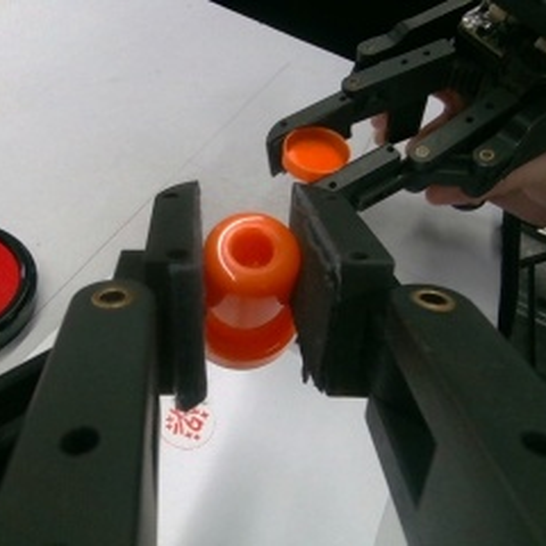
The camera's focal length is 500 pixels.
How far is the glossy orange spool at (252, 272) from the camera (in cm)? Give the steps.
Physical span ≈ 3.1 cm
Opposite edges: (252, 214), (252, 367)
Apparent span = 367 - 214 = 153 px
Distance from the camera = focal length * physical span / apparent span = 500 * 3.1 / 153 = 10.1 cm
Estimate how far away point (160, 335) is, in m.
0.078
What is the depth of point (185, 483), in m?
0.178
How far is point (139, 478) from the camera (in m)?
0.044
